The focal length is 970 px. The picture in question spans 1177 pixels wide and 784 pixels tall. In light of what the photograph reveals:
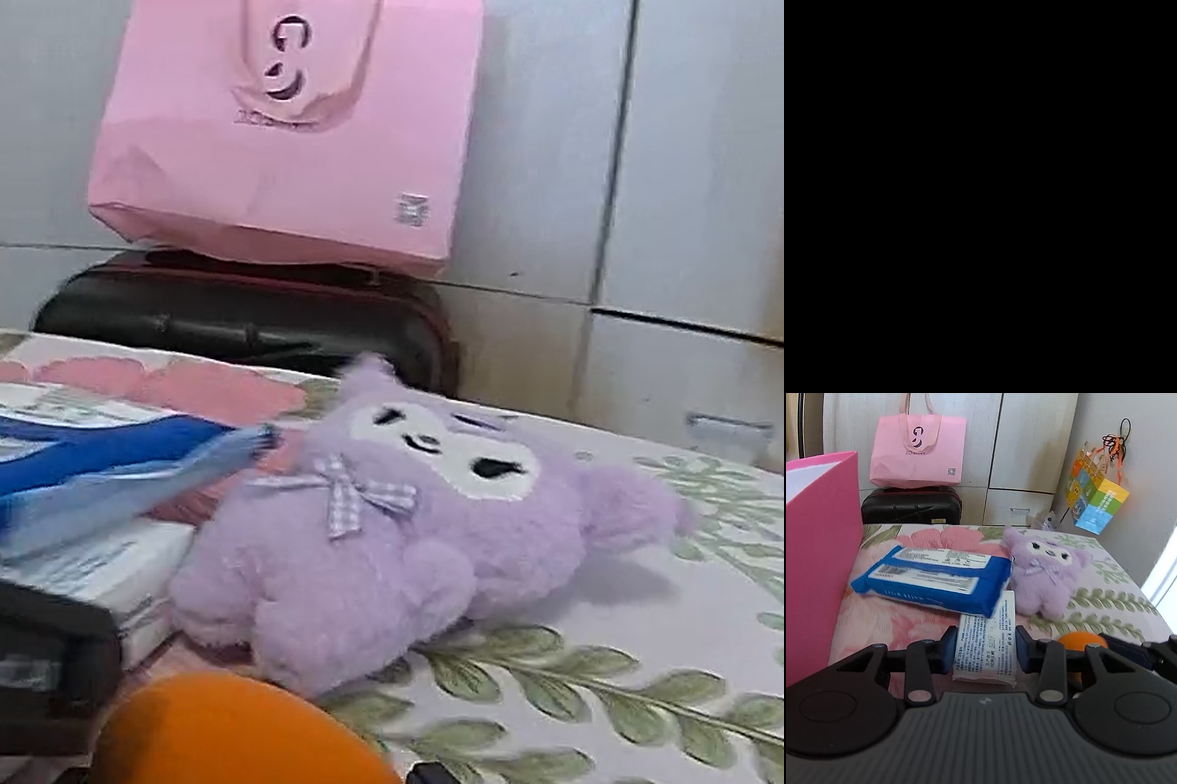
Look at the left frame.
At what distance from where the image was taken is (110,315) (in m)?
0.80

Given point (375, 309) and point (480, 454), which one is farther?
point (375, 309)

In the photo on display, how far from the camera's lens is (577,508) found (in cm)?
21.7

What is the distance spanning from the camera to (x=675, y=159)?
3.043ft

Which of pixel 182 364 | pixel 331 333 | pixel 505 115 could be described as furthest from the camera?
pixel 505 115

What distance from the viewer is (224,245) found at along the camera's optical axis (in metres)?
0.84

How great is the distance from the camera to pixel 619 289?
98.2 cm

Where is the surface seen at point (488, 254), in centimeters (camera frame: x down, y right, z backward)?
(-13.9, 9.8, -97.7)

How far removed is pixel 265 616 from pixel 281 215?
65.9 cm

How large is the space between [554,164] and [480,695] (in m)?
0.81

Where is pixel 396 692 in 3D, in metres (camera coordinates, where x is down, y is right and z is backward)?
(0.062, 0.002, -0.196)

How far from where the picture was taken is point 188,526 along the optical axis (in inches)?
8.22

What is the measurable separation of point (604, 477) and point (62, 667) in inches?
6.10

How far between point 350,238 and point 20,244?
40.9 centimetres

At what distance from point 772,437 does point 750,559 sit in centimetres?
82.4

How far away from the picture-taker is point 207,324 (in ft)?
2.60

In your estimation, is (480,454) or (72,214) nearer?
(480,454)

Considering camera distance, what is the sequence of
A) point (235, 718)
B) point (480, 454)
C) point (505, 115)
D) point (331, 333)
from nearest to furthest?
point (235, 718)
point (480, 454)
point (331, 333)
point (505, 115)

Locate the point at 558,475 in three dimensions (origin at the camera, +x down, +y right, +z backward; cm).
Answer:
(1.8, 3.8, -22.2)

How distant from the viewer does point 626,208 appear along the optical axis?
0.95 m

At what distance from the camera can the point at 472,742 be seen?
18.5cm

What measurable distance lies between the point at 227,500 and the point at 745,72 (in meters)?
0.86

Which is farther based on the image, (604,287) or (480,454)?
(604,287)
